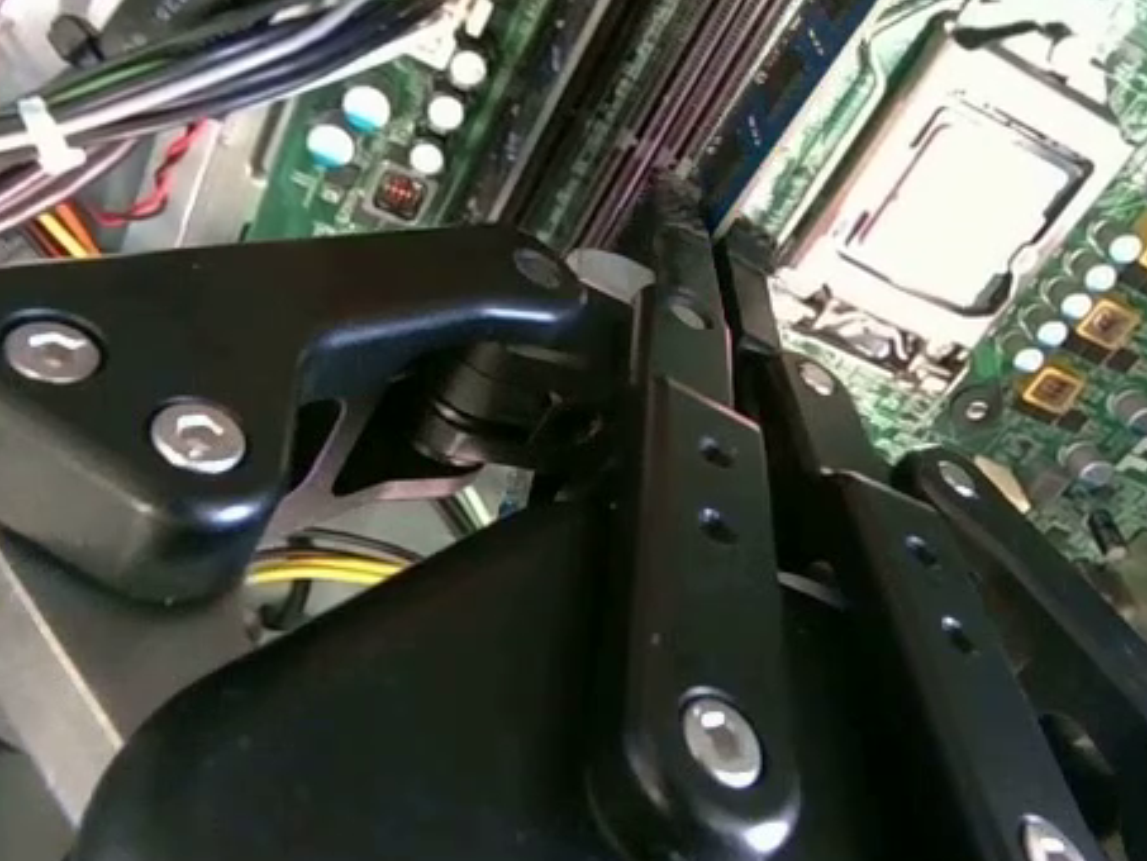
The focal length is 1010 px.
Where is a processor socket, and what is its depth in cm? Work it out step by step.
Location: (986, 158)
Edges: (874, 315), (1047, 72)
Apparent size = sqrt((1047 - 874)^2 + (315 - 72)^2) = 298 px
Actual size ≈ 5.5 cm
Depth = focal length * actual size / apparent size = 1010 * 5.5 / 298 = 18.6 cm
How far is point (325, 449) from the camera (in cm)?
9.4
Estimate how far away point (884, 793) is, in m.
0.074
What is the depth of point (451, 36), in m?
0.150
